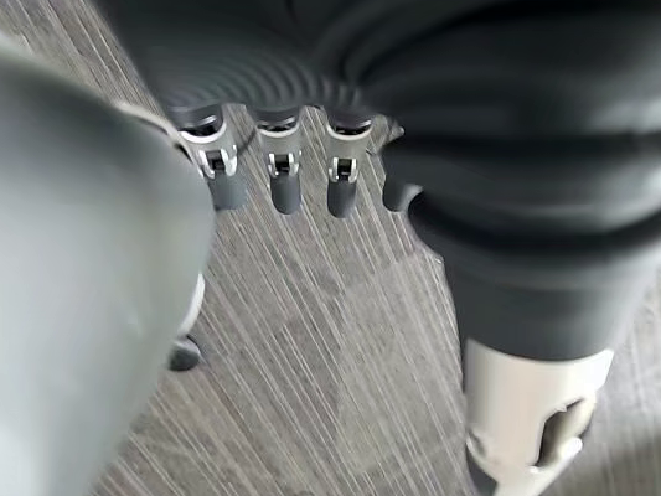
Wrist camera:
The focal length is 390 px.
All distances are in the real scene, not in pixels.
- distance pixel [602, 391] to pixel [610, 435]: 0.17m
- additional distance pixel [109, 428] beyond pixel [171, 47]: 0.07m
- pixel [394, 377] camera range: 0.75m
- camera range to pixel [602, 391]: 0.92m
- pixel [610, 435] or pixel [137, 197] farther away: Pixel [610, 435]
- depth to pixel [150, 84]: 0.10m
